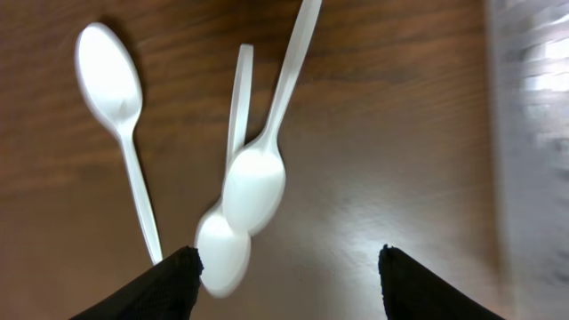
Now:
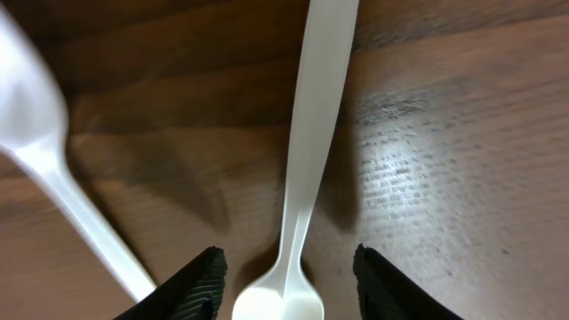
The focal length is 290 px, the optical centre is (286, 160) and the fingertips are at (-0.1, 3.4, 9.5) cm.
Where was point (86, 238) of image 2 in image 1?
[133, 195]
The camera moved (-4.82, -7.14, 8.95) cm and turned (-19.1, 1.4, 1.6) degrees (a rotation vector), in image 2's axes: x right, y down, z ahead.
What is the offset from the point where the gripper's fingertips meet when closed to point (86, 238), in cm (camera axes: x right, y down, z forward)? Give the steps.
Same point in image 1: (133, 195)
Lens distortion: small
With the camera's turn undone = (133, 195) rotated by (19.1, -1.4, -1.6) degrees = (121, 102)
Disparity in y = 102 − 238 = -136 px
Pixels from centre = 102 − 160 = -58 px
Depth = (focal length × move down − pixels from centre × move ahead) ÷ disparity = (290 × (-7.14) − (-58) × 8.95) ÷ (-136) = (-2070.6 − (-519.1)) ÷ (-136) = -1551.5 ÷ (-136) = 11.4 cm
Right of the camera = (x − centre x) × depth ÷ focal length = (86 − 286) × 11.4 ÷ 290 = -7.9 cm
Down from the camera = (y − centre y) × depth ÷ focal length = (238 − 160) × 11.4 ÷ 290 = 3.1 cm
Offset = (right, down, depth) − fingertips = (-7.9, 3.1, 11.4) − (-0.1, 3.4, 9.5) = (-7.8, -0.3, 1.9) cm
Between the fingers? no
